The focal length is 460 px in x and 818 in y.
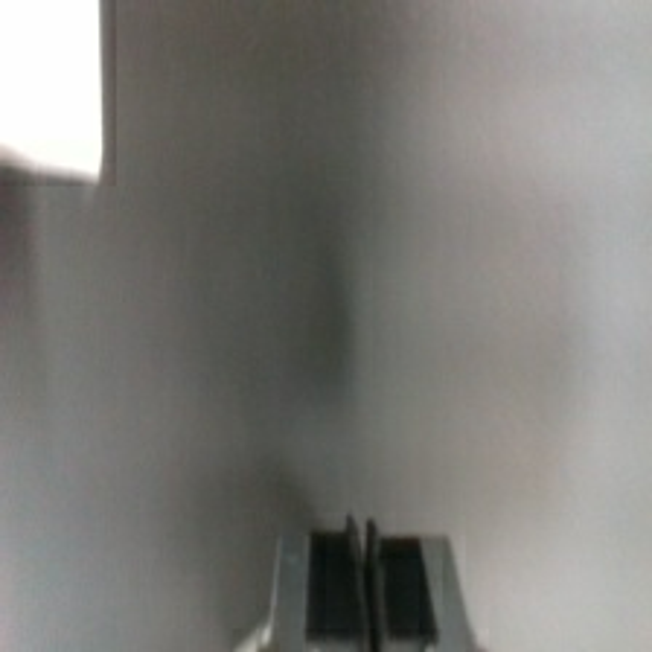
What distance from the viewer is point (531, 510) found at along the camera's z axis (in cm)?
11.1

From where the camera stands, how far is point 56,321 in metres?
0.095

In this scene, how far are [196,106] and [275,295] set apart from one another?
26 millimetres

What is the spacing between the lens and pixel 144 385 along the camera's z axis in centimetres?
9.9

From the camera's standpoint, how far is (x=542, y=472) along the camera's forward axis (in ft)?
0.359

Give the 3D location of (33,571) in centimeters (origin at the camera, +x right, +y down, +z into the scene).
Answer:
(-6.9, 3.3, 10.6)

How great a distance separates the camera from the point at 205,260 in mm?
95

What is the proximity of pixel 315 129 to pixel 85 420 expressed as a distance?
2.39 inches

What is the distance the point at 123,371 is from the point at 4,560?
40 mm

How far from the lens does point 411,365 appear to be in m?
0.102

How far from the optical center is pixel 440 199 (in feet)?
0.313

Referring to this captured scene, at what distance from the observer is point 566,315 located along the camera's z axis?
0.102 m

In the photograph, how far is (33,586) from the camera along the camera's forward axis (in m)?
0.107

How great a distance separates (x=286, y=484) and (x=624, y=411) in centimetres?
7.9

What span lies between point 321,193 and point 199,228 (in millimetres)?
25

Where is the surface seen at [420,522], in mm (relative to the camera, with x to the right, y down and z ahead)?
(21, 27, 110)

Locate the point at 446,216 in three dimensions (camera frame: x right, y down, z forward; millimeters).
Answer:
(24, -12, 96)

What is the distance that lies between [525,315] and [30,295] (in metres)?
0.104
